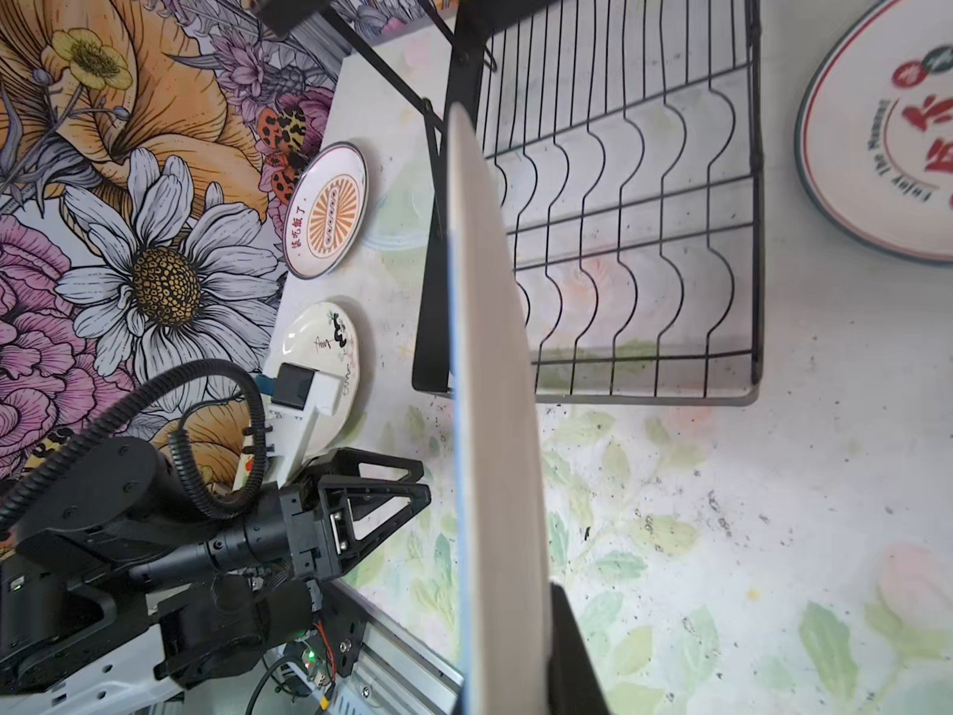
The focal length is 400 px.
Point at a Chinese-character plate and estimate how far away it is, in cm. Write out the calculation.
Pixel: (327, 204)
Endpoints: (298, 276), (353, 146)
Apparent size = √((353 − 298)² + (276 − 146)²) = 141 px
True size ≈ 19.9 cm
Depth = focal length × true size ÷ apparent size = 400 × 19.9 ÷ 141 = 56.5 cm
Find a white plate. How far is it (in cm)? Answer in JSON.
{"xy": [319, 346], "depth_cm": 57.1}
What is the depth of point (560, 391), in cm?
37.4
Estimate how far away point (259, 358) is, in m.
0.697
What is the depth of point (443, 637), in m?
0.402
